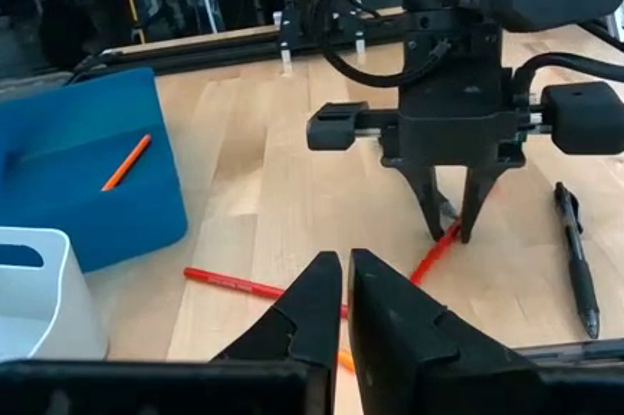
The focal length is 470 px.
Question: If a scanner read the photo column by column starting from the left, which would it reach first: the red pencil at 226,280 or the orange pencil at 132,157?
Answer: The orange pencil

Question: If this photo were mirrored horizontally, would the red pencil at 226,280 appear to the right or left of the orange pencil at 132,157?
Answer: Left

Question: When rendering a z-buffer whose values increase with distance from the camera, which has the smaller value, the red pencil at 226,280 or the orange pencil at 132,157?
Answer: The red pencil

